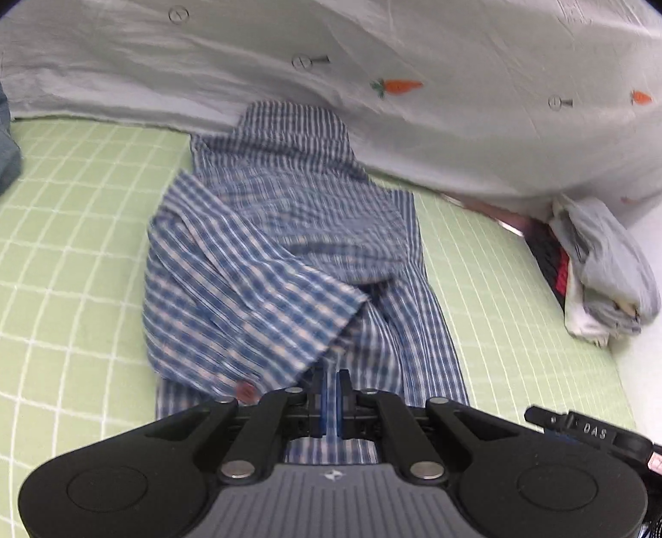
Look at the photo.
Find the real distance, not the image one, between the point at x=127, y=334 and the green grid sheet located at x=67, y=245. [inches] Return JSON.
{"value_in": 4.5}
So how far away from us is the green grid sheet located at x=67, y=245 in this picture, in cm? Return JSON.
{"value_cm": 21.9}
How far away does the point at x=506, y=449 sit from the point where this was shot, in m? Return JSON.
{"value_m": 0.058}
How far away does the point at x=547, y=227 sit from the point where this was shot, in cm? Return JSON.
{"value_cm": 63.7}
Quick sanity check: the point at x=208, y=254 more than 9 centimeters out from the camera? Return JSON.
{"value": true}
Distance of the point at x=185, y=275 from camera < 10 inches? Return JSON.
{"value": true}
